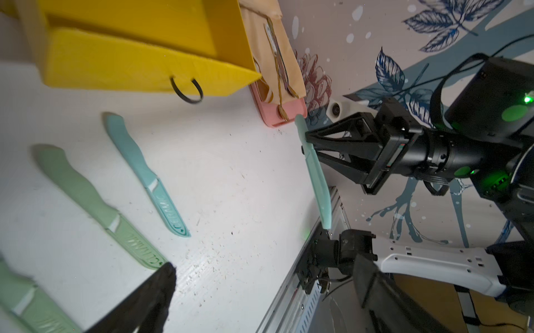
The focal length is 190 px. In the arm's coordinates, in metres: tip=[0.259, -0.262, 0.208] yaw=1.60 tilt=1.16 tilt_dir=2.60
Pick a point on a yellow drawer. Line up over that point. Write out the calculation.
Yellow drawer: pixel (112, 44)
Spot straight below the gripper: (131, 259)
Error right in the image ≈ -0.083 m
Error up in the image ≈ 0.118 m
Image right, in the arm's axes = (cos(yaw), sin(yaw)) = (cos(1.60), sin(1.60)) = (-0.029, 1.000)
Image up, in the arm's axes = (-sin(yaw), cos(yaw)) = (-1.000, -0.029)
Move = error right * image right + error up * image up = -0.083 * (-0.029, 1.000) + 0.118 * (-1.000, -0.029) = (-0.116, -0.086) m
Target = tip + move = (0.259, -0.262) + (-0.116, -0.086) = (0.143, -0.348) m
Distance to move = sqrt((-0.116)^2 + (-0.086)^2) = 0.144 m
Lined up to begin with (within 0.02 m)? 0.144 >= 0.02, so no
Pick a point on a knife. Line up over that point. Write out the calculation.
Knife: pixel (126, 146)
Spot straight below the gripper: (131, 259)
Error right in the image ≈ -0.036 m
Error up in the image ≈ 0.116 m
Image right, in the arm's axes = (cos(yaw), sin(yaw)) = (cos(1.60), sin(1.60)) = (-0.029, 1.000)
Image up, in the arm's axes = (-sin(yaw), cos(yaw)) = (-1.000, -0.029)
Move = error right * image right + error up * image up = -0.036 * (-0.029, 1.000) + 0.116 * (-1.000, -0.029) = (-0.115, -0.039) m
Target = tip + move = (0.259, -0.262) + (-0.115, -0.039) = (0.144, -0.301) m
Distance to move = sqrt((-0.115)^2 + (-0.039)^2) = 0.121 m
Lined up to begin with (within 0.02 m)? 0.121 >= 0.02, so no
